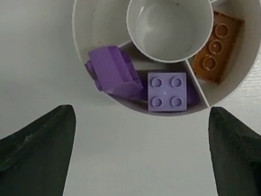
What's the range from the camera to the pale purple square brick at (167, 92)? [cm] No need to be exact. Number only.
28
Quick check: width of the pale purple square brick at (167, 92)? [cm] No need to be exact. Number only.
3
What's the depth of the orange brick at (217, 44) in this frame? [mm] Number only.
321
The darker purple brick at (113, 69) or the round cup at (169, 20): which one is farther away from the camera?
round cup
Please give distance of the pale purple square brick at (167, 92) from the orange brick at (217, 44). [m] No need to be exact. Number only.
0.07
